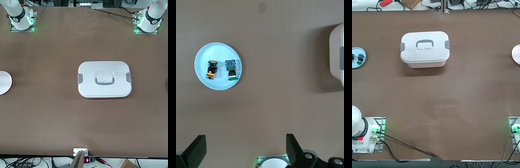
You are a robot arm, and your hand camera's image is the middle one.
* **fingertip offset to the switch at (211, 69):** Left by 155 millimetres, up by 92 millimetres, forward by 356 millimetres
* **gripper advance to level with the plate at (217, 56):** 381 millimetres
* **finger alignment to the plate at (217, 56):** Left by 138 millimetres, up by 144 millimetres
